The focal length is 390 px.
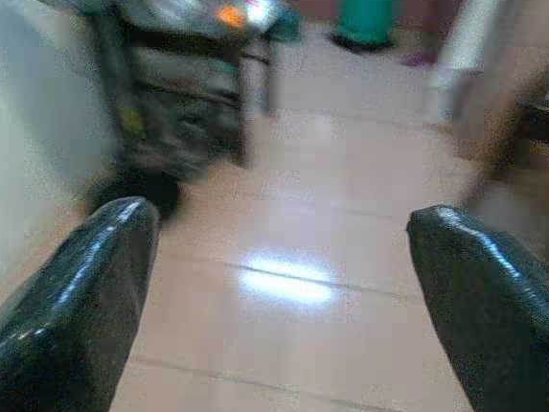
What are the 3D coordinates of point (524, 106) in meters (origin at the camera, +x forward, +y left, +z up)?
(0.864, -0.548, 0.218)

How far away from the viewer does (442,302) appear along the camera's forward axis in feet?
0.280

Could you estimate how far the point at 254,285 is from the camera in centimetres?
100.1

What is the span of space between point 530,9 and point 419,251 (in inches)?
49.60

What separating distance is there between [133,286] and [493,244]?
7.1 cm

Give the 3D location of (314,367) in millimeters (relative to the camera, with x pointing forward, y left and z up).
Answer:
(859, -88, -357)

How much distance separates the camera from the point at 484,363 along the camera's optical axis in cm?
7.2

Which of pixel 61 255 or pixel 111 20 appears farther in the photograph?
pixel 111 20

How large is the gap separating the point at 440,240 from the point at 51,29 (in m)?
1.192

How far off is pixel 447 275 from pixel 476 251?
1.1 centimetres

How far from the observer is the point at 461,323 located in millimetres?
78

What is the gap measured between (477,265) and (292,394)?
844mm

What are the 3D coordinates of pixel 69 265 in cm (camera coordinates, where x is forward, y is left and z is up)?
(6.6, 3.5, -1.0)

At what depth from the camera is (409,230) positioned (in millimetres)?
100

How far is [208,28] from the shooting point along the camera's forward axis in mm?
1044

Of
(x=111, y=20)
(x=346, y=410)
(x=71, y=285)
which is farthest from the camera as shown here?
(x=111, y=20)

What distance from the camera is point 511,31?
1095mm

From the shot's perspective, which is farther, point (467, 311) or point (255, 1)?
point (255, 1)

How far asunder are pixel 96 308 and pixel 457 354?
7.1 cm

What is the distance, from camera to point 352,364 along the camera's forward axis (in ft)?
2.831

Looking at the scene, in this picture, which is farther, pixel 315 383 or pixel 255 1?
pixel 255 1

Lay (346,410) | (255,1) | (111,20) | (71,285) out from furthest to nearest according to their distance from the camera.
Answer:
1. (255,1)
2. (111,20)
3. (346,410)
4. (71,285)

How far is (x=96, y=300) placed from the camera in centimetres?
6.4
